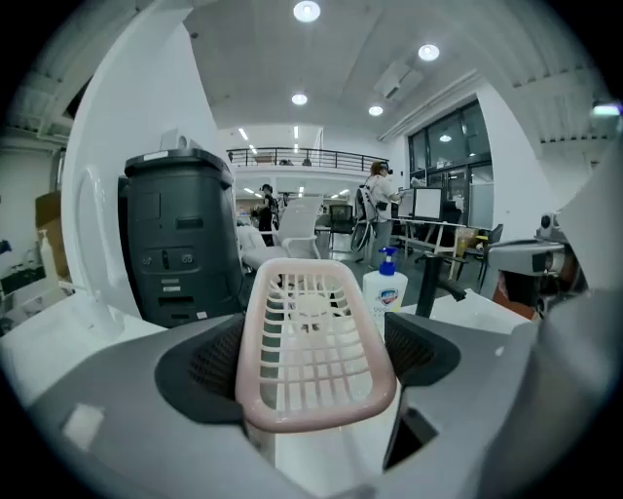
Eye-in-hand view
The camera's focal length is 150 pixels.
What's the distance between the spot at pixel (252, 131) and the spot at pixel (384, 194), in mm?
Estimated: 6279 mm.
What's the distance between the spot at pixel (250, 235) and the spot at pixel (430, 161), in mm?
Estimated: 6134 mm.
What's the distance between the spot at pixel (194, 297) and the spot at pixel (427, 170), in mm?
Estimated: 6493 mm.
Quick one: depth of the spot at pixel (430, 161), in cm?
Somewhere near 393.5 cm.
